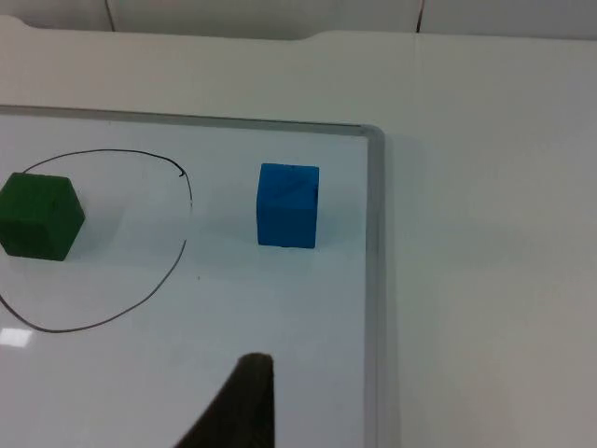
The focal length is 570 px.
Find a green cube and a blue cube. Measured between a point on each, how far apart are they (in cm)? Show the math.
Green cube: pixel (42, 217), depth ≈ 43.4 cm
Blue cube: pixel (289, 187), depth ≈ 45.6 cm
Difference across the image ≈ 18.8 cm
Depth difference = 45.6 - 43.4 = 2.2 cm
Total distance = √(difference across the image² + depth difference²) = √(18.8² + 2.2²) = 18.9 cm
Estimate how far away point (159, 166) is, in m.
0.544
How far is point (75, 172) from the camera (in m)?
0.539
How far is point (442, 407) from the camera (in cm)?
38.9
